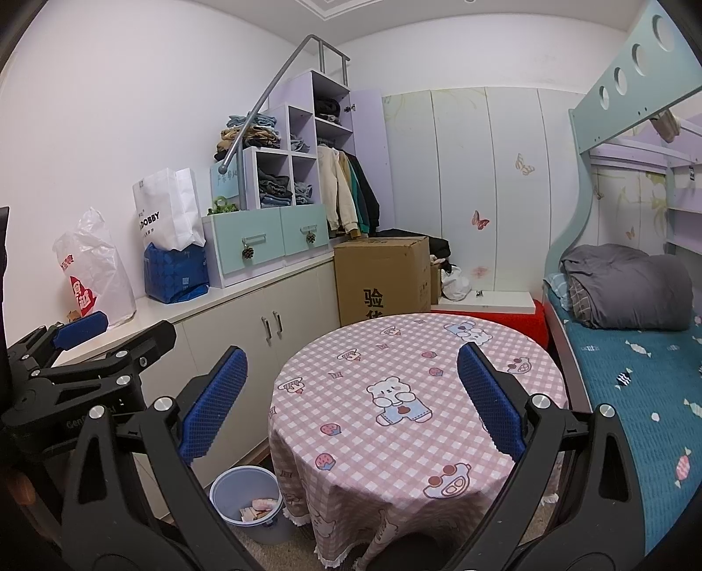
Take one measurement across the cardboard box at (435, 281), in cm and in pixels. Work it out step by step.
Actual span ≈ 24.8 cm
Edges: (435, 265), (436, 304)
Span in pixels = √((436 − 435)² + (304 − 265)²) = 39 px
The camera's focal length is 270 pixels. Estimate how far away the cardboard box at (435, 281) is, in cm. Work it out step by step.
Depth = focal length × actual span ÷ span in pixels = 270 × 24.8 ÷ 39 = 171.7 cm
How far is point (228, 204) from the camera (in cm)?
117.4
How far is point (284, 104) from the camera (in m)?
1.246
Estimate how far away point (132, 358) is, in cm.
9.6
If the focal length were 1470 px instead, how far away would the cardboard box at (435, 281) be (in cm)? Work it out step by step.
Depth = focal length × actual span ÷ span in pixels = 1470 × 24.8 ÷ 39 = 934.8 cm
